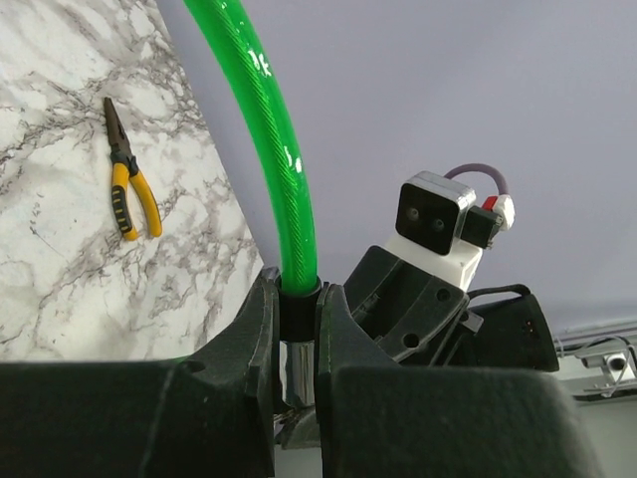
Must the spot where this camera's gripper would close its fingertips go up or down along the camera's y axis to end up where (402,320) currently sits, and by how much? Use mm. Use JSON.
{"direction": "down", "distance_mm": 22}

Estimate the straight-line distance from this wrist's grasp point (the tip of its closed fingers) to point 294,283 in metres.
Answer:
0.021

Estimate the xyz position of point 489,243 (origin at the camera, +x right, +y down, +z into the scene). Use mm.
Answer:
(104, 0, 241)

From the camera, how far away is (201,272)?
0.547 meters

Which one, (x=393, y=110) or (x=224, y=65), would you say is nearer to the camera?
(x=224, y=65)

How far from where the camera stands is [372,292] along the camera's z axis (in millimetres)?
227

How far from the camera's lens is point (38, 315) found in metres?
0.305

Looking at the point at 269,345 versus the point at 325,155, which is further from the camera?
the point at 325,155

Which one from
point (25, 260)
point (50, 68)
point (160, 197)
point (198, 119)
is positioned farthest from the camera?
point (198, 119)

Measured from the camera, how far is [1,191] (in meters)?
0.300

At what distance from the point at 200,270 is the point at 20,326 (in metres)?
0.263

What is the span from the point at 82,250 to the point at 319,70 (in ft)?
1.477

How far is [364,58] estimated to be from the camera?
0.612m

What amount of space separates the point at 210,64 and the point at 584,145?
0.627m

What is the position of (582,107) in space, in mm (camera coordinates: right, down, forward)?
(408, -214, 603)

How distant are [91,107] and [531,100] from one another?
0.614m

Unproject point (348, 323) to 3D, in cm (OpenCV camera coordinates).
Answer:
(0.7, 2.1, 10.2)

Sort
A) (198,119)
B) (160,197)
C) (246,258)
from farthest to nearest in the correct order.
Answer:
(246,258)
(198,119)
(160,197)

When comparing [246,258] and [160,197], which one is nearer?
[160,197]

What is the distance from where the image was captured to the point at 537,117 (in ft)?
2.024

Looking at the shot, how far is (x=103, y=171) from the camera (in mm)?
408

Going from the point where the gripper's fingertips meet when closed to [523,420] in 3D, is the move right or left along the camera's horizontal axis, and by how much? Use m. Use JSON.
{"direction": "right", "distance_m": 0.023}

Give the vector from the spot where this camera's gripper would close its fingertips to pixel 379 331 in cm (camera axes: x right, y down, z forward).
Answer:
(4.1, 3.3, 8.4)

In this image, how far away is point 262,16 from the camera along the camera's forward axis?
605mm

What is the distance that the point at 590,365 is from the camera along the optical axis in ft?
2.453

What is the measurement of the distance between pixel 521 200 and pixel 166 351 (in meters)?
0.608

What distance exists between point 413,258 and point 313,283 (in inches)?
5.44
